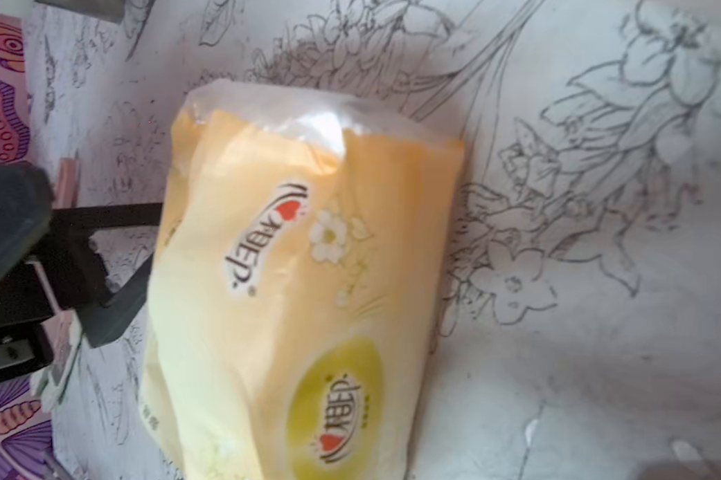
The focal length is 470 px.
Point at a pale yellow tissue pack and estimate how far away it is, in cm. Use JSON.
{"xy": [294, 281], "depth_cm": 9.7}
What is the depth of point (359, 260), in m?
0.103
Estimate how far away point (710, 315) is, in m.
0.085
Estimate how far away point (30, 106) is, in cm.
58.2
